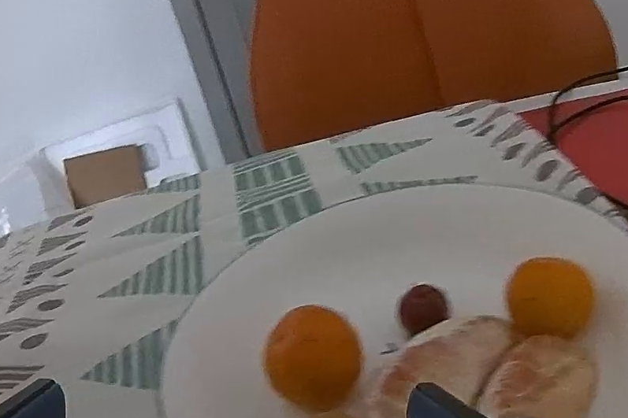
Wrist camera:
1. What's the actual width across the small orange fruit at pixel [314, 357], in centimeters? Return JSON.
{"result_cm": 4.0}
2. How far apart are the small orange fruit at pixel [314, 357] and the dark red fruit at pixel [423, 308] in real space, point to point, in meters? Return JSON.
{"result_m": 0.058}
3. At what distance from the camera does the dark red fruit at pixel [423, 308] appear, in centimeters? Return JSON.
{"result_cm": 24.4}
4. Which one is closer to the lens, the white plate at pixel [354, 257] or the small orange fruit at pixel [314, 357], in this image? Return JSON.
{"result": "small orange fruit"}
